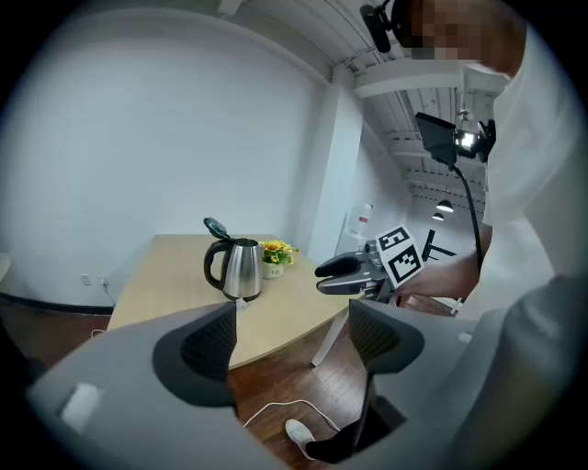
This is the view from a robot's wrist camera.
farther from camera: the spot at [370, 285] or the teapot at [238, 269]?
It would be the teapot at [238, 269].
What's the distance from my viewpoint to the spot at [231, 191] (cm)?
104.6 centimetres, roughly.
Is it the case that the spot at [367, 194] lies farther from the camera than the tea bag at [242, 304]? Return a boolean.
True
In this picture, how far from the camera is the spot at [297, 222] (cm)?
Somewhere near 155.6 centimetres.
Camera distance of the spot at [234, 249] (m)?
It's 0.428 metres away.
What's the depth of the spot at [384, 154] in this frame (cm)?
237.3 centimetres, roughly.
